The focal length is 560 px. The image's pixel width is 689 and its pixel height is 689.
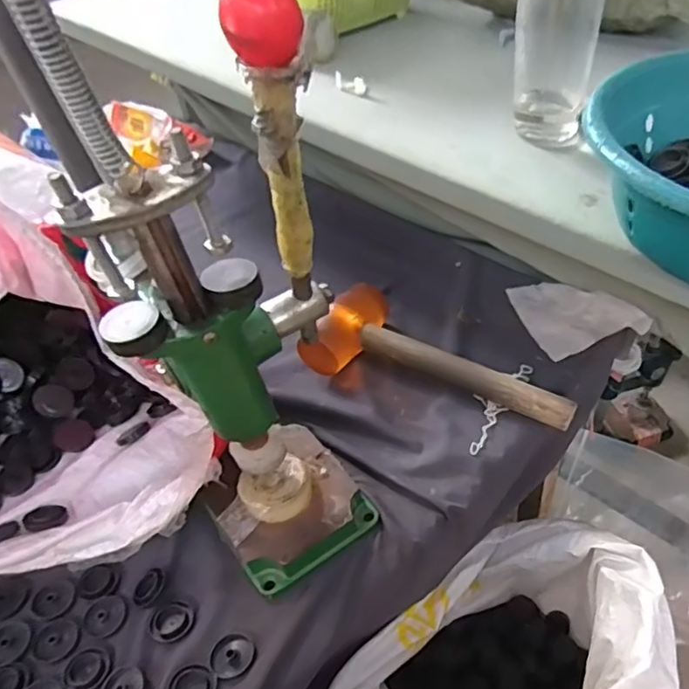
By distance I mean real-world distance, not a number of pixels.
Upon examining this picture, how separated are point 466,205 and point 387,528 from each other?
0.973 ft

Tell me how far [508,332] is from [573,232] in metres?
0.202

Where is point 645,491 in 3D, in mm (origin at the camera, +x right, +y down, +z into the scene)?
(486, 235, 803)

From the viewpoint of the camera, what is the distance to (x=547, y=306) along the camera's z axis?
649 mm

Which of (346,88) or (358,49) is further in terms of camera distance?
(358,49)

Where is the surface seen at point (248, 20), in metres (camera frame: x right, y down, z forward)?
(-0.035, -0.131, 0.279)

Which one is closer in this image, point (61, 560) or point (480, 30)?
point (61, 560)

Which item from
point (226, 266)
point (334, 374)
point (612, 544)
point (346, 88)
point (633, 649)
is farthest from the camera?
point (346, 88)

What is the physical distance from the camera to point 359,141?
595mm

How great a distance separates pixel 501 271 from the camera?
2.357 feet

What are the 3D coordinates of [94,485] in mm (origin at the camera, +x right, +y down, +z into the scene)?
(-224, 139, 555)

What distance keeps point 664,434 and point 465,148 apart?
2.646 feet

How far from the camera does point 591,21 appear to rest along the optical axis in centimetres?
50.1

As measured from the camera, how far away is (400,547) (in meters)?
0.457

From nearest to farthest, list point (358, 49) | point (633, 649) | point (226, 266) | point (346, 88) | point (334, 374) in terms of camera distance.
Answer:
point (226, 266) < point (633, 649) < point (334, 374) < point (346, 88) < point (358, 49)

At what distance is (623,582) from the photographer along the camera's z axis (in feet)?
1.560

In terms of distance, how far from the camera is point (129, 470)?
555 millimetres

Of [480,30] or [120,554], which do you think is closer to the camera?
[120,554]

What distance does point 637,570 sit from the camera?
1.568ft

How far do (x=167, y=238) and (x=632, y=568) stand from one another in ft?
1.593

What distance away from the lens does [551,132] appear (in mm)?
549

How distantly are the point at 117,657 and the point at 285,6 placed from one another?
0.443 m

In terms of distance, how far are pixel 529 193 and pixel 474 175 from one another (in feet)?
0.182
